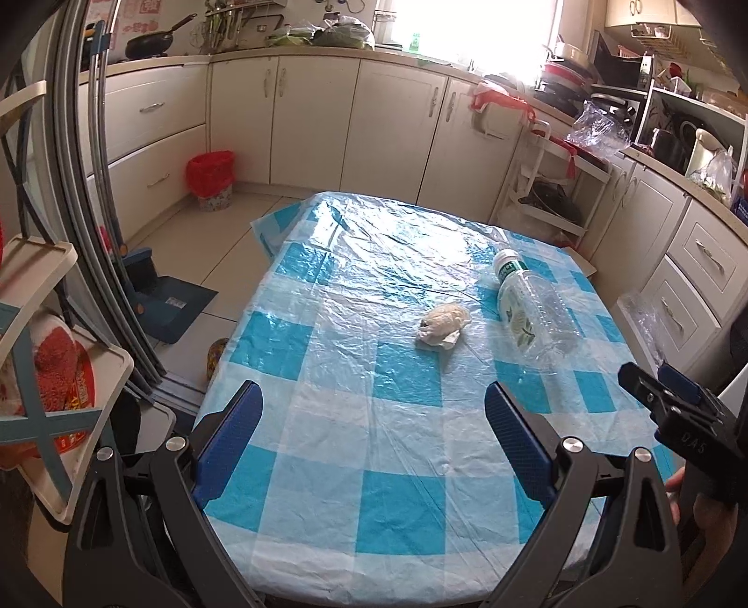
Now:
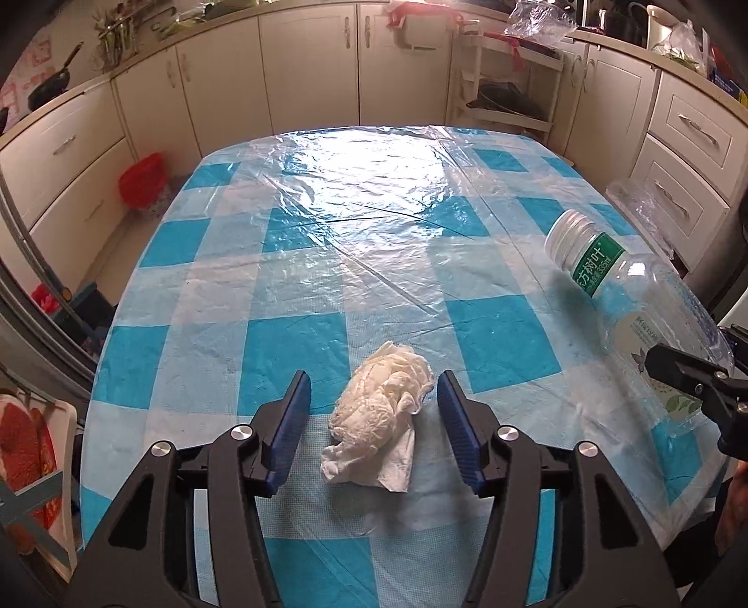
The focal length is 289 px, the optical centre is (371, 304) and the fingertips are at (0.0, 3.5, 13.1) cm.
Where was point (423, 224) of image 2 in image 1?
[484, 309]
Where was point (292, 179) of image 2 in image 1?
[398, 246]
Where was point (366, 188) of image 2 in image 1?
[450, 271]
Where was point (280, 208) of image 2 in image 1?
[391, 268]
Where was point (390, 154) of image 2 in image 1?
[466, 247]
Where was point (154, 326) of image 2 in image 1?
[297, 323]
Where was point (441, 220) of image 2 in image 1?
[495, 309]
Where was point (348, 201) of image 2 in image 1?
[439, 278]
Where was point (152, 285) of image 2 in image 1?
[291, 291]
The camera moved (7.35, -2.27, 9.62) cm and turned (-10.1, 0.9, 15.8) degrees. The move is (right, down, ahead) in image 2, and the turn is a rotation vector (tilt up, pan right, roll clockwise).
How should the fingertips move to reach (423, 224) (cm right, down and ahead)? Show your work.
In image 1: (484, 309)
Lens distortion: too large to triangulate
Depth by eye: about 20.5 cm
Right of the camera: about 3.8 cm
Down from the camera: about -5.9 cm
From the fingertips = (right, down, depth) - fingertips = (3.8, -5.9, 20.5) - (0.0, 3.5, 13.1) = (3.8, -9.4, 7.4) cm
Is that point where the fingertips would close? no
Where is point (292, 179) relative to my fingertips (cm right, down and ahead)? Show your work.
In image 1: (398, 246)
Lens distortion: too large to triangulate
Depth by eye: about 24.9 cm
Right of the camera: about -7.5 cm
Down from the camera: about -11.8 cm
From the fingertips = (right, down, depth) - fingertips = (-7.5, -11.8, 24.9) - (0.0, 3.5, 13.1) = (-7.5, -15.3, 11.8) cm
Is that point where the fingertips would close? no
